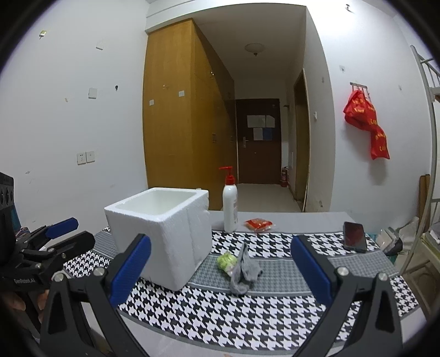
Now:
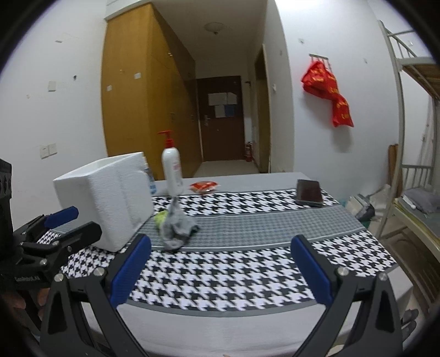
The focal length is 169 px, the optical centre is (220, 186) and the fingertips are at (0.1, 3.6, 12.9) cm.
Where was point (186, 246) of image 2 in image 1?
[251, 290]
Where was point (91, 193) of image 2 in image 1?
[164, 239]
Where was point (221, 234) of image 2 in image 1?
[282, 279]
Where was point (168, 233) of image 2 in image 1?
[237, 278]
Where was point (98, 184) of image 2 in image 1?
[170, 230]
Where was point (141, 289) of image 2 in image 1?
[211, 332]
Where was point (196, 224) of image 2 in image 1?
[260, 269]
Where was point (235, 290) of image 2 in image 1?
[298, 331]
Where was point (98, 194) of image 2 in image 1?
[170, 239]
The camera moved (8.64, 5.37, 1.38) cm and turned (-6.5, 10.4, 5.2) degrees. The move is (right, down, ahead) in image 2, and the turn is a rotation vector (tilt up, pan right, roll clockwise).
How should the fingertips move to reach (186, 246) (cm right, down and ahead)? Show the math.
In image 1: (251, 290)
Lens distortion: too large to triangulate
Estimated depth ≈ 29.4 cm
Right of the camera ≈ -6.3 cm
Down from the camera ≈ 11.0 cm
Offset = (right, down, depth) − fingertips = (-6.3, 11.0, 29.4) − (0.1, 3.6, 12.9) = (-6.4, 7.4, 16.5) cm
Is that point where the fingertips would close? no
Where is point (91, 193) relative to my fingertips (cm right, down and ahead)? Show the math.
In image 1: (164, 239)
Lens distortion: too large to triangulate
Estimated depth ≈ 21.8 cm
Right of the camera ≈ -21.1 cm
Down from the camera ≈ 1.1 cm
Offset = (right, down, depth) − fingertips = (-21.1, 1.1, 21.8) − (0.1, 3.6, 12.9) = (-21.2, -2.5, 8.9) cm
Is that point where the fingertips would close? no
